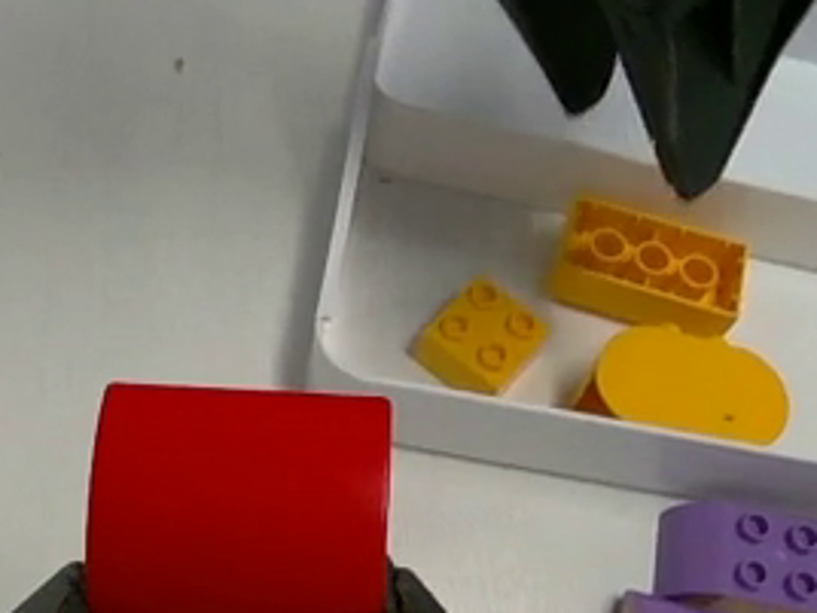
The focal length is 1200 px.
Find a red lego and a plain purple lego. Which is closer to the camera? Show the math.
Red lego: pixel (239, 568), depth ~ 12.4 cm
Plain purple lego: pixel (754, 565), depth ~ 37.5 cm
Compare the depths: 12.4 < 37.5
Answer: red lego
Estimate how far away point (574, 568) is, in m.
0.39
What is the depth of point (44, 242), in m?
0.42
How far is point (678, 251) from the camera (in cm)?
42.6
